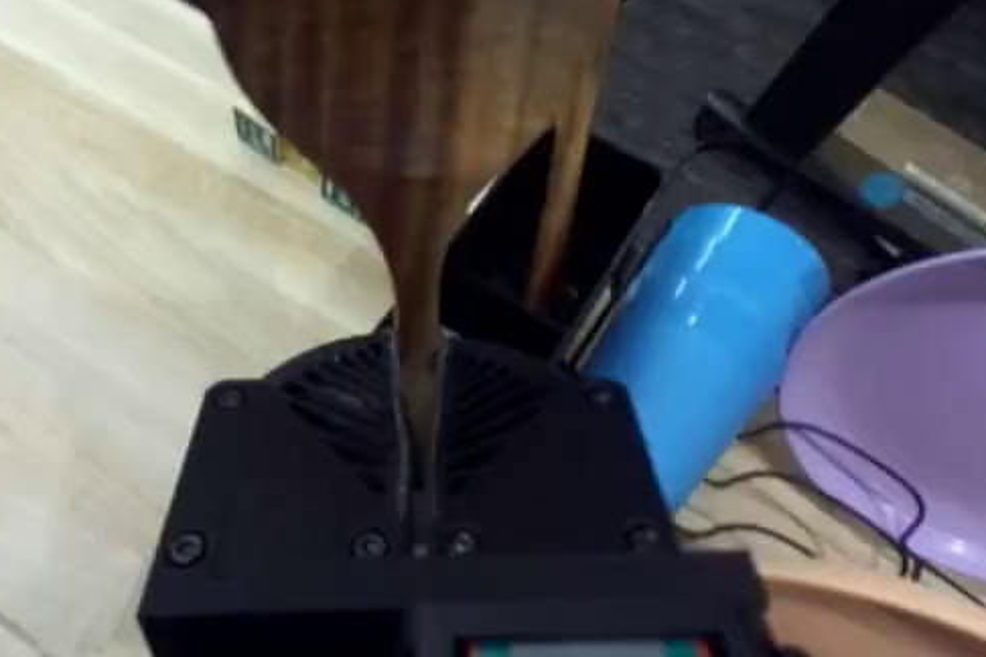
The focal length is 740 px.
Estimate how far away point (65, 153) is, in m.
0.40
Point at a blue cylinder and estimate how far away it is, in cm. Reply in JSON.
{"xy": [705, 341], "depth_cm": 30.0}
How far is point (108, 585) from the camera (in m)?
0.31
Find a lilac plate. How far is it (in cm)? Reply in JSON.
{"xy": [938, 414], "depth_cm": 31.8}
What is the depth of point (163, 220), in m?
0.39
